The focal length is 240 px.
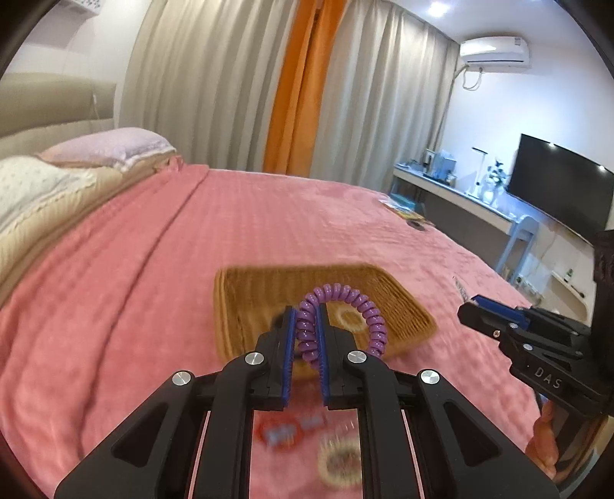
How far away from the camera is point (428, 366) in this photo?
29.4 cm

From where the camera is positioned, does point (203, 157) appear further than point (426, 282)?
Yes

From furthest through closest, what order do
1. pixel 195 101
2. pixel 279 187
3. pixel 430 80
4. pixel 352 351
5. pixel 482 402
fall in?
pixel 430 80 > pixel 195 101 > pixel 279 187 > pixel 482 402 > pixel 352 351

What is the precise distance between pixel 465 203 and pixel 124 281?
1.787 m

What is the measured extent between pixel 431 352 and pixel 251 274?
0.313 m

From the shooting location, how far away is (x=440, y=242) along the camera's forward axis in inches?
32.97

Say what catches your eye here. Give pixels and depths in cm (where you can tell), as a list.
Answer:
- purple spiral coil band [345, 294]
- pale ring-shaped scrunchie [350, 319]
- fluffy beige scrunchie [340, 461]
- desk [453, 196]: 144.8 cm
- woven wicker tray [246, 292]: 34.6 cm

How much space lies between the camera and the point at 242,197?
842 mm

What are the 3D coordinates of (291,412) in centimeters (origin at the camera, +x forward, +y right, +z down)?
(21.4, -1.7, 17.1)

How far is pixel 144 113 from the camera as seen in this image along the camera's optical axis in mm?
1385

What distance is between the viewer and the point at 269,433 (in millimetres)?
186

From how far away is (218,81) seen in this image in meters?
1.420

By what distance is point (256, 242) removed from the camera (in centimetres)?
54.9

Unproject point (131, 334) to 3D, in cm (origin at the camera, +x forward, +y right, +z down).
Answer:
(24.1, -23.6, 10.8)

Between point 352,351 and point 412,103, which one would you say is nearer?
point 352,351

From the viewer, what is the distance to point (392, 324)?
14.00 inches

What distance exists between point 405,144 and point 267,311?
2.357 metres

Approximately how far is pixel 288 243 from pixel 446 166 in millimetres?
2144
